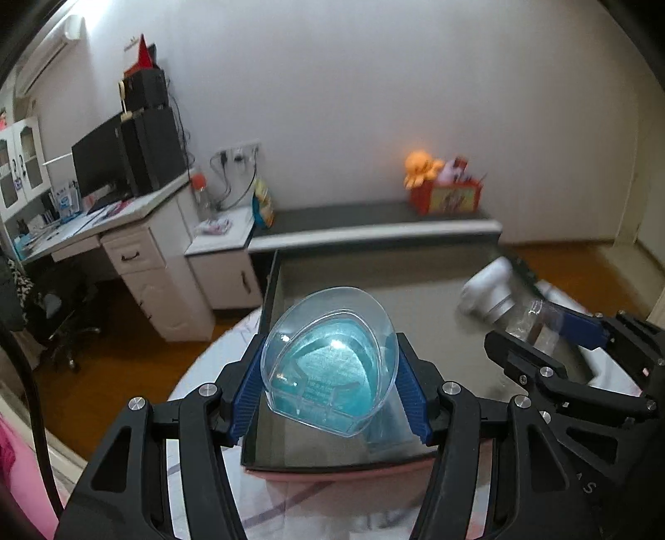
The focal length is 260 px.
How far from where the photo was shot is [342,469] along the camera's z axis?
0.358 feet

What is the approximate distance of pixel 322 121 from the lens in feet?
3.365

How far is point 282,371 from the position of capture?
0.300 ft

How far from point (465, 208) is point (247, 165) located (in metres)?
1.077

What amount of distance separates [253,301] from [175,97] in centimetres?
111.4

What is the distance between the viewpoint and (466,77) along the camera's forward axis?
845 mm

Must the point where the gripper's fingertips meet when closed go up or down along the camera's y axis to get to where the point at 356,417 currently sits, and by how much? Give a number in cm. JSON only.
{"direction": "down", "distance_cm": 1.8}

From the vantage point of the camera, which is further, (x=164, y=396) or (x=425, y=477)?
(x=164, y=396)

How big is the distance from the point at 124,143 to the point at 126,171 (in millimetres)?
124

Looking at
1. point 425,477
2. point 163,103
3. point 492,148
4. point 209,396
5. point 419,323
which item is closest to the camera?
point 209,396

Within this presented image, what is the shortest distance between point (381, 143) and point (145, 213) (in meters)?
1.058

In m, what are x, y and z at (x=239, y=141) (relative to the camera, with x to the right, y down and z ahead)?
(-0.417, -0.633, 1.055)

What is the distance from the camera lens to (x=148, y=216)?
76.1 cm

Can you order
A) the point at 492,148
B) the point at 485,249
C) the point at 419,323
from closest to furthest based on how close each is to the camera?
1. the point at 419,323
2. the point at 485,249
3. the point at 492,148

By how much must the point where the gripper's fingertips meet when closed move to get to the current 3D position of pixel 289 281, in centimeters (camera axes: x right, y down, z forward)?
(-4.2, -2.6, 16.5)

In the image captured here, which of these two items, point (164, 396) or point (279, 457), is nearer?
point (279, 457)

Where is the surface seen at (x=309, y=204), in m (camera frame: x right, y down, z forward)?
(-0.090, -0.353, 1.276)

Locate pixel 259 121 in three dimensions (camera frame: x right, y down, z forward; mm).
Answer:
(-312, -704, 1006)

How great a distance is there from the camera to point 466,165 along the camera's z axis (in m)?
1.139

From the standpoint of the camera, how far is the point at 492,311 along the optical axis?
0.711ft

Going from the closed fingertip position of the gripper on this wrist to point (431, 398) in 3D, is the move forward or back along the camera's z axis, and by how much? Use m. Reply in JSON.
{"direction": "back", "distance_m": 0.064}

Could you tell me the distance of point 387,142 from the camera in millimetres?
1086

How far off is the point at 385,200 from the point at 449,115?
58.2 cm

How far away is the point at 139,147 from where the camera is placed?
729 mm

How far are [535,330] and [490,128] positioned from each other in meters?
1.377

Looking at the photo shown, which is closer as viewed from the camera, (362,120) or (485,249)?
(485,249)

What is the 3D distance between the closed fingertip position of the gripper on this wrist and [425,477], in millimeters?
134
